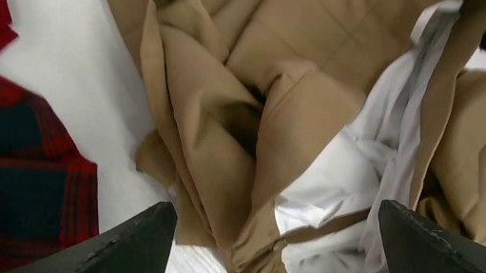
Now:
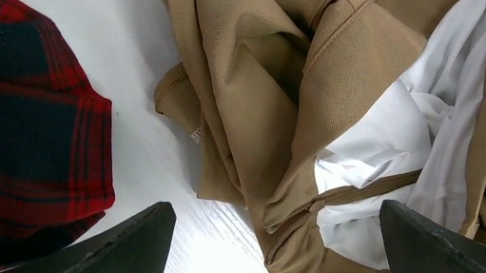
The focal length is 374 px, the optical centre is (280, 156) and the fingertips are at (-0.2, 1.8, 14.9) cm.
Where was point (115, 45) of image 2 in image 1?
[100, 116]
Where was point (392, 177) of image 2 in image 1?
[345, 215]
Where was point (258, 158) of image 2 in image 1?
[225, 207]
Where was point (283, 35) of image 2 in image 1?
[242, 103]
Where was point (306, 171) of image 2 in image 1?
[267, 215]
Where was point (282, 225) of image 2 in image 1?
[249, 264]
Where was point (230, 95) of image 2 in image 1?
[199, 155]
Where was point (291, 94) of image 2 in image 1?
[251, 151]
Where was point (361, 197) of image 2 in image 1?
[320, 234]
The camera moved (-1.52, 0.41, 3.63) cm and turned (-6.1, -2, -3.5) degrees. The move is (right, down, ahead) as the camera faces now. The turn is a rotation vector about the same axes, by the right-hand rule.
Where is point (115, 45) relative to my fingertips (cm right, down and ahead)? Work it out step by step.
Same point in image 1: (100, 116)
Lens distortion: small
Without the rotation = (100, 116) rotated by (6.1, 2, 3.5) degrees = (117, 65)
Disparity in y = 65 - 45 = 20 px
Pixels from centre = 65 - 156 = -91 px
Depth = (focal length * move down - pixels from centre * move ahead) / disparity = (374 * 0.41 - (-91) * 3.63) / 20 = (153.34 - (-330.33)) / 20 = 483.67 / 20 = 24.2 cm
Right of the camera = (x - centre x) * depth / focal length = (115 - 280) * 24.2 / 374 = -10.7 cm
Down from the camera = (y - centre y) * depth / focal length = (45 - 156) * 24.2 / 374 = -7.2 cm
From the fingertips = (right, down, depth) - fingertips = (-10.7, -7.2, 24.2) - (-0.2, 1.8, 14.9) = (-10.5, -9.0, 9.3) cm
If I closed now, would that point be between the fingertips? no
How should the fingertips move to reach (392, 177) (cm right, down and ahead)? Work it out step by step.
Same point in image 1: (345, 215)
Lens distortion: small
Without the rotation = (345, 215) rotated by (6.1, 2, 3.5) degrees = (355, 179)
Disparity in x = 355 - 392 = -37 px
Pixels from centre = 355 - 280 = 75 px
Depth = (focal length * move right - pixels from centre * move ahead) / disparity = (374 * (-1.52) - 75 * 3.63) / (-37) = (-568.48 - 272.25) / (-37) = -840.73 / (-37) = 22.7 cm
Right of the camera = (x - centre x) * depth / focal length = (392 - 280) * 22.7 / 374 = 6.8 cm
Down from the camera = (y - centre y) * depth / focal length = (177 - 156) * 22.7 / 374 = 1.3 cm
From the fingertips = (right, down, depth) - fingertips = (6.8, 1.3, 22.7) - (-0.2, 1.8, 14.9) = (7.0, -0.5, 7.8) cm
If I closed now, would that point be between the fingertips? no
